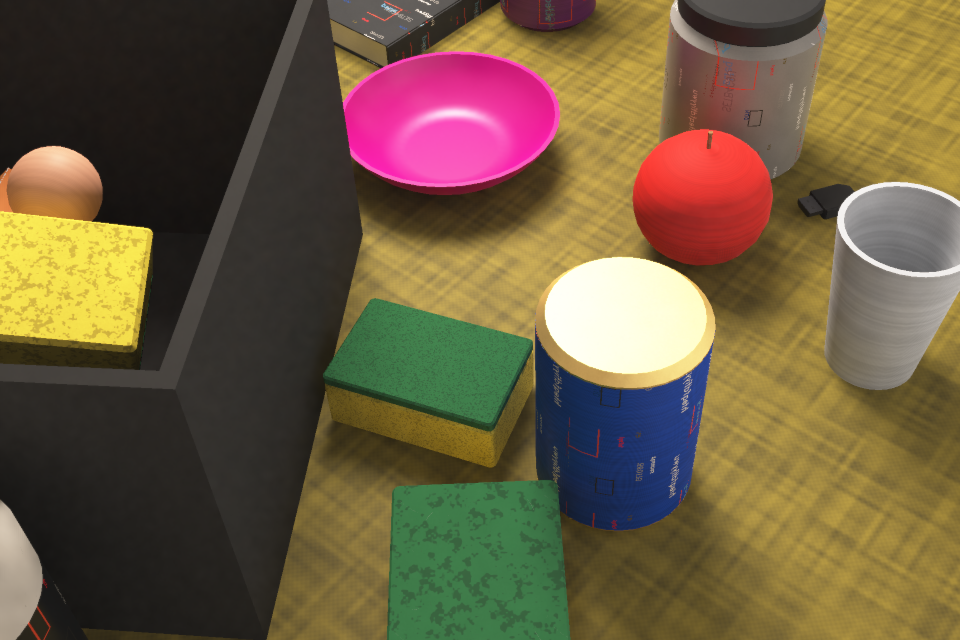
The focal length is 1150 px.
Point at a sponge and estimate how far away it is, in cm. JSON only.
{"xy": [431, 381], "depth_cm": 54.7}
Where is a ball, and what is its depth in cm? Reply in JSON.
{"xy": [55, 185], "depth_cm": 48.8}
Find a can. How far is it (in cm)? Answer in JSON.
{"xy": [620, 389], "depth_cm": 44.9}
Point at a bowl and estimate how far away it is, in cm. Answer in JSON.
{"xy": [450, 121], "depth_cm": 73.8}
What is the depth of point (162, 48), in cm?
58.1
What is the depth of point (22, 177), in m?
0.49
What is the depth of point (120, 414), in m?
0.39
